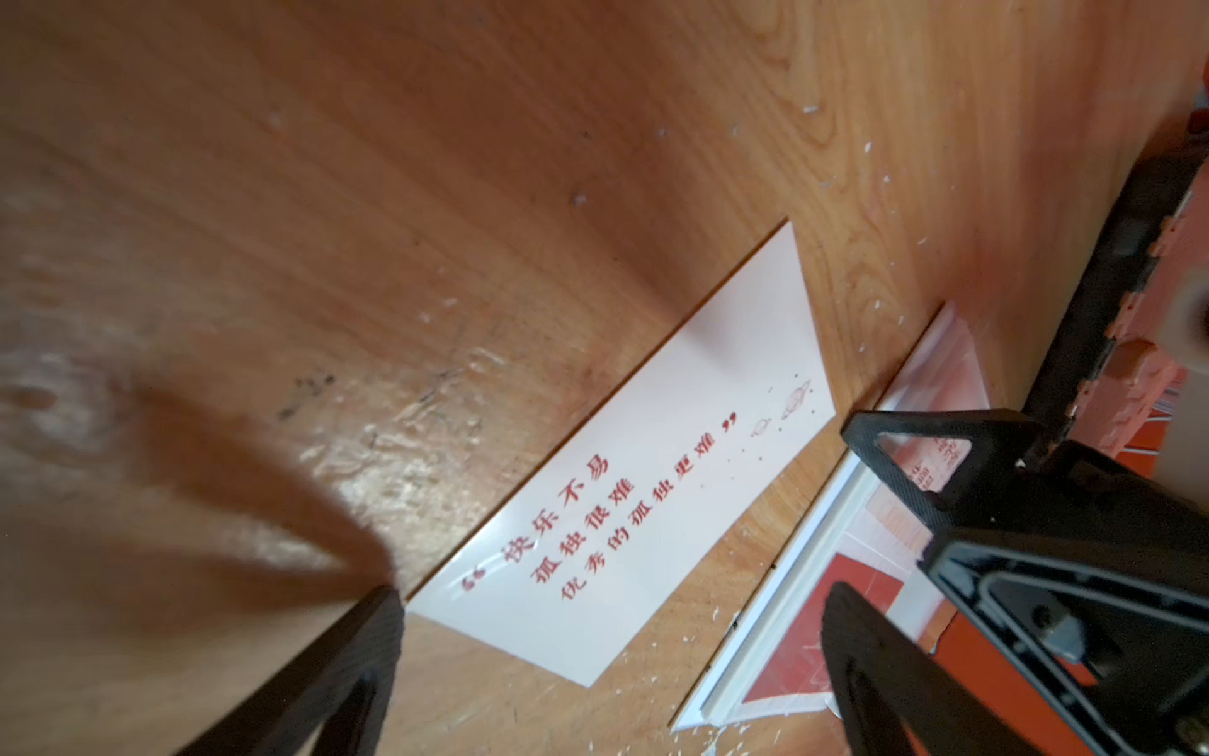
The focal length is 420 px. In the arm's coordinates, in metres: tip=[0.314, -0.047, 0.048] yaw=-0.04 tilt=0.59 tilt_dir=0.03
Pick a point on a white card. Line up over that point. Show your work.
White card: at (594, 542)
Going straight down, the gripper lands at: (553, 522)
Offset right in the image ≈ 0.013 m
Offset up in the image ≈ -0.015 m
Image right, in the arm's axes = (cos(yaw), sin(yaw)) = (cos(-0.04), sin(-0.04)) = (0.999, -0.040)
Image up, in the arm's axes = (-sin(yaw), cos(yaw)) = (0.040, 0.999)
Move = offset right × image right + offset up × image up = 0.013 × (0.999, -0.040) + (-0.015) × (0.040, 0.999) = (0.012, -0.016) m
Target = tip + move = (0.314, -0.047) + (0.012, -0.016) = (0.326, -0.063) m
Distance to move = √(0.012² + (-0.016)²) = 0.02000 m
Already lined up (within 0.02 m)? 0.02000 ≥ 0.02, so no
